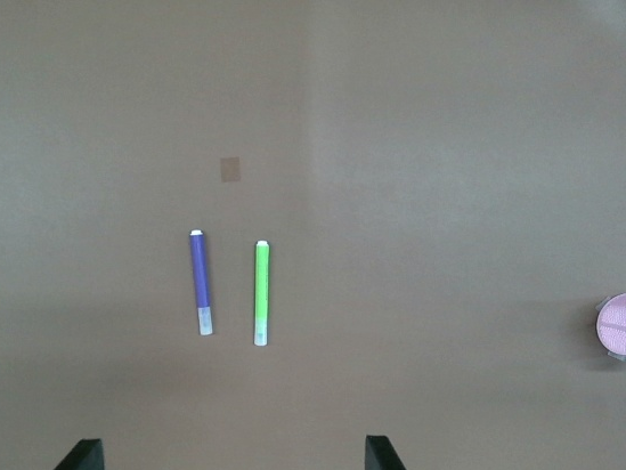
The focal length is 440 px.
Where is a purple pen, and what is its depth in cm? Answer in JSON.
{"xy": [196, 236], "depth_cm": 55.0}
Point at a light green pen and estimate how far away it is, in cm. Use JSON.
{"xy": [262, 245], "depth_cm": 55.2}
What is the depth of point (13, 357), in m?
0.57
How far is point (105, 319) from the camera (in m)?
0.57
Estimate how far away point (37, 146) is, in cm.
54.9
